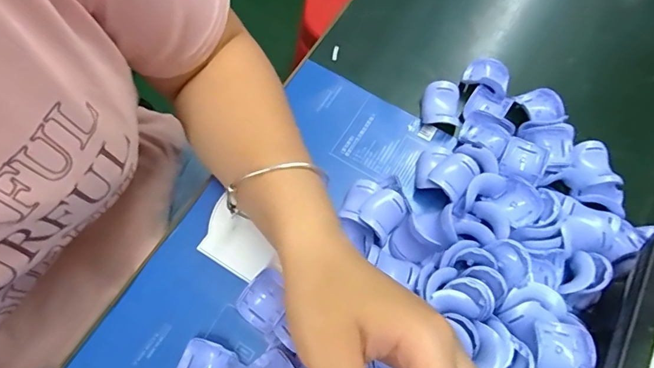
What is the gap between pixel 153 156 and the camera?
0.429 metres

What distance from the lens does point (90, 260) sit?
0.359 metres

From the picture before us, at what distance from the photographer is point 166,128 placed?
47.4cm

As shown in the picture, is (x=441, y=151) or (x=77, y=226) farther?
(x=441, y=151)

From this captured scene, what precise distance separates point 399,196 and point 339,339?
0.497 feet

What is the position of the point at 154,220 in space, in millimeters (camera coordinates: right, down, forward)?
(-157, 33, 405)

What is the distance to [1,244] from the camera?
0.741 ft

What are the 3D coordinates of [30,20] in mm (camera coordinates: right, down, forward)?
(-126, -70, 189)

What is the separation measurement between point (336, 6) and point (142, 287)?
0.602 metres

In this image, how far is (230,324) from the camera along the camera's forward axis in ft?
1.008

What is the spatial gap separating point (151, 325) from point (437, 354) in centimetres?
22.0

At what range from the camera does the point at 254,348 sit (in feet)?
0.987

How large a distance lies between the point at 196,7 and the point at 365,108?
0.162 metres

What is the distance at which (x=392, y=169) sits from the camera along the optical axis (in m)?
0.356

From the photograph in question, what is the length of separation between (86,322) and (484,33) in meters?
0.431

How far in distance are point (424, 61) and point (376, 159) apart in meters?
0.107

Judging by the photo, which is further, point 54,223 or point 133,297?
point 133,297

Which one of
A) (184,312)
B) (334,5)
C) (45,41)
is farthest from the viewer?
(334,5)

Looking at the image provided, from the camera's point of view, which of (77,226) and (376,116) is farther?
(376,116)

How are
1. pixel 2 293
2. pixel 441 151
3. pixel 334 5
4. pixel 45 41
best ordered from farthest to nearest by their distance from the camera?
pixel 334 5 → pixel 441 151 → pixel 2 293 → pixel 45 41

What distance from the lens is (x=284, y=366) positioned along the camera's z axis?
292 mm

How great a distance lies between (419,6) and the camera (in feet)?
1.377

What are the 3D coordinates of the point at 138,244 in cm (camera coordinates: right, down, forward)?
(-16.1, 5.1, 38.2)
